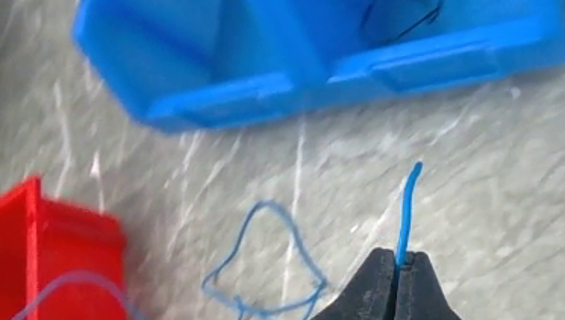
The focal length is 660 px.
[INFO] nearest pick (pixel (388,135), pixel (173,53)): pixel (388,135)
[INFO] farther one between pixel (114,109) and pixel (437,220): pixel (114,109)
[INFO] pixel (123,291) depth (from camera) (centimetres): 52.4
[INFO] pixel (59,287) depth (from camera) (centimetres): 47.3
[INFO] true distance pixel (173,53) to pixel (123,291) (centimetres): 18.1
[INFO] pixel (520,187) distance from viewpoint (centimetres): 35.3
